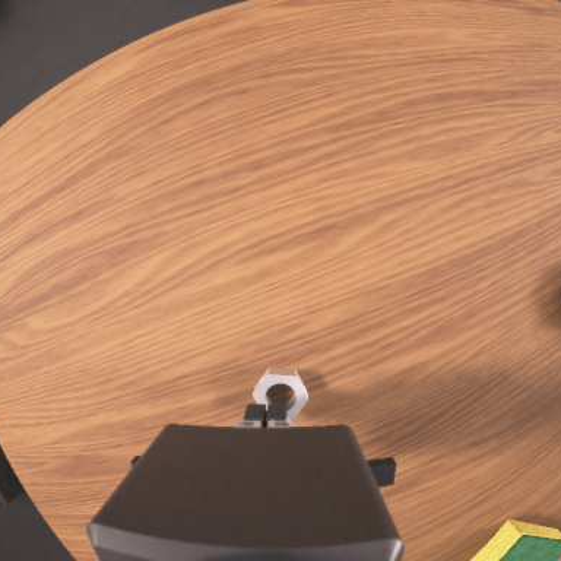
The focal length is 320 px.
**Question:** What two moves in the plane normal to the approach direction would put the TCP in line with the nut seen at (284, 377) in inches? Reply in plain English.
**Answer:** 0.3 inches right and 0.7 inches up should do it.

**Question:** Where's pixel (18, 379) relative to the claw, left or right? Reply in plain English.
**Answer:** Hmm, left.

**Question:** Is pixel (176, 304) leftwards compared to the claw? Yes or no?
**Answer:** yes

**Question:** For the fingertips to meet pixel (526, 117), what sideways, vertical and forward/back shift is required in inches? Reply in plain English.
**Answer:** 7.7 inches right, 7.6 inches up and 1.2 inches forward in the hand's frame.

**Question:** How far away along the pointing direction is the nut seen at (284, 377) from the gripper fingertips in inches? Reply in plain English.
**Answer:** That'd be 0.6 inches.

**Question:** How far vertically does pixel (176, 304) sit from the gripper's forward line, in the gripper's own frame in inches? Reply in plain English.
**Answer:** Move 2.1 inches up.

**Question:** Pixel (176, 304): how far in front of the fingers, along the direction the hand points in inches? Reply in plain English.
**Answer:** Still 1.1 inches.

